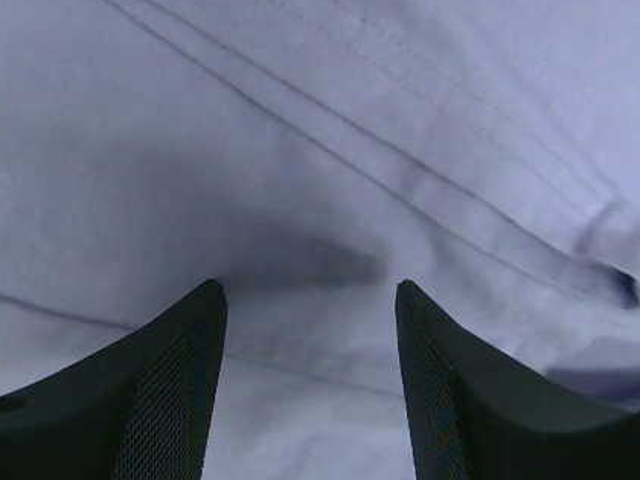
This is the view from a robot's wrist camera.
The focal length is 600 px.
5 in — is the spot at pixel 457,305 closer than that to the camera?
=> no
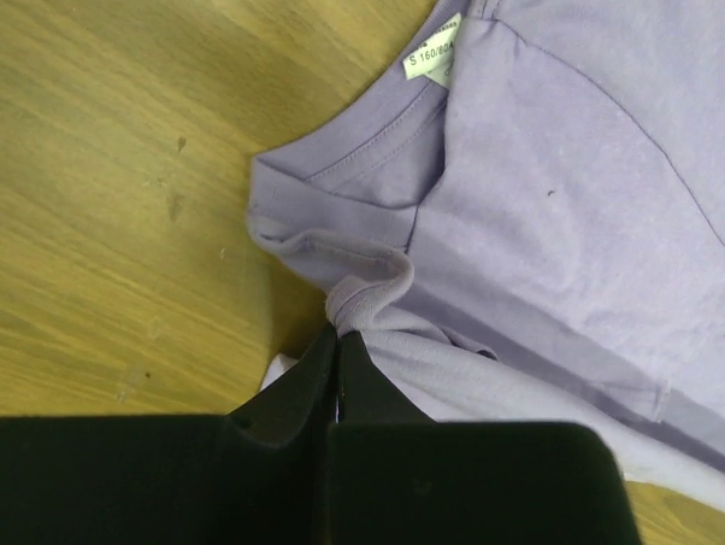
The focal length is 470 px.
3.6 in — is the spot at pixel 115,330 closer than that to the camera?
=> no
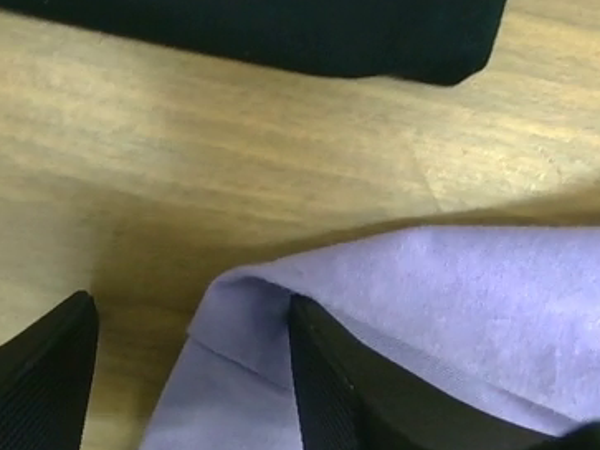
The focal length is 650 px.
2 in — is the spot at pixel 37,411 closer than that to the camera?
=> no
